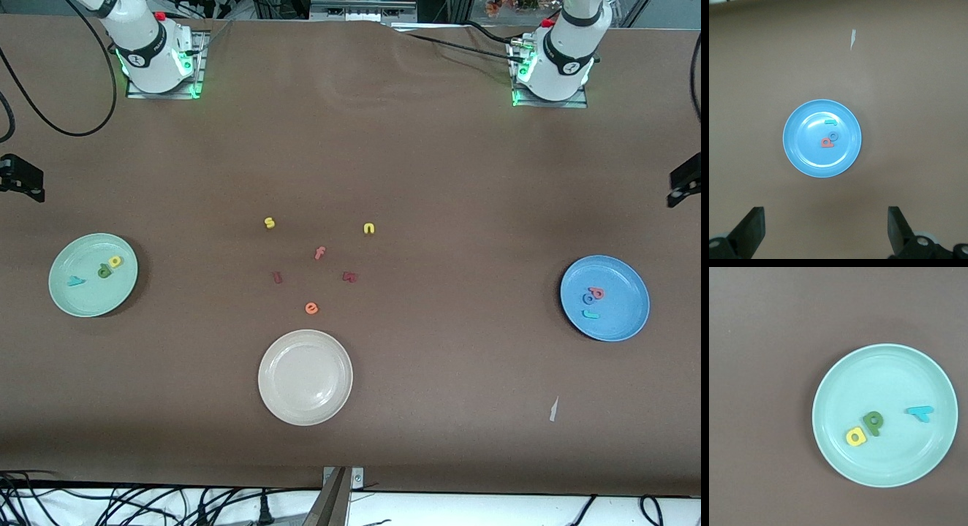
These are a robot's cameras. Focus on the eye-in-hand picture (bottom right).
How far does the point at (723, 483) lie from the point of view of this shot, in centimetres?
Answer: 55.5
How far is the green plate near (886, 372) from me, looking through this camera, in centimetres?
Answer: 53.1
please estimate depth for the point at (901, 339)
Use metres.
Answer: 0.531
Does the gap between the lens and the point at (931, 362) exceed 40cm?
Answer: Yes
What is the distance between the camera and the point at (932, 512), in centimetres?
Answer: 56.3
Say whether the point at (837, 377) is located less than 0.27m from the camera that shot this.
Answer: No
